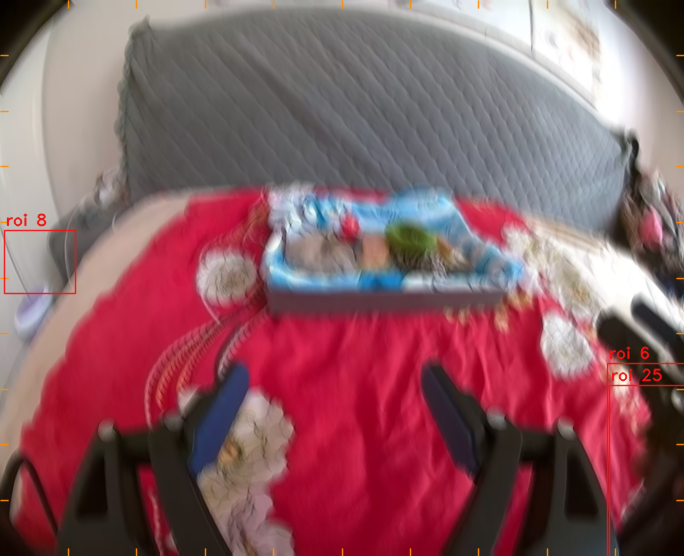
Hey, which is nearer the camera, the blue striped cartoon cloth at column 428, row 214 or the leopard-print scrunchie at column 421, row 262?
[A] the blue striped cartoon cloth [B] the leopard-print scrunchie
B

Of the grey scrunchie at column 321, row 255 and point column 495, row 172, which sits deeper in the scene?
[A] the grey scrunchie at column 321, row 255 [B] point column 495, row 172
B

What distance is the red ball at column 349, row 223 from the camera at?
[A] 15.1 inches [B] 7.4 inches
A

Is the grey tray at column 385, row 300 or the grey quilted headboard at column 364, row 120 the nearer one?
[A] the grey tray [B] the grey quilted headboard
A

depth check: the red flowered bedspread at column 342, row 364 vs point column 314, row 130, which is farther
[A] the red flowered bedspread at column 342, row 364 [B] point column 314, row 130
B

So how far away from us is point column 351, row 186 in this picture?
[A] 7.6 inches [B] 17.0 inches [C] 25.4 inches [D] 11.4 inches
C

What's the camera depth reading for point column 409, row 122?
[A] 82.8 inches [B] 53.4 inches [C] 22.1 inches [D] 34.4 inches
C

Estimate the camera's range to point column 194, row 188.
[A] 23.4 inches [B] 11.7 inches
A

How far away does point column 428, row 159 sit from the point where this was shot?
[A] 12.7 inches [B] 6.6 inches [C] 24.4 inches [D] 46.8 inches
C

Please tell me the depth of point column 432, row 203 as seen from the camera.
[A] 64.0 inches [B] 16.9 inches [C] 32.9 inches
B

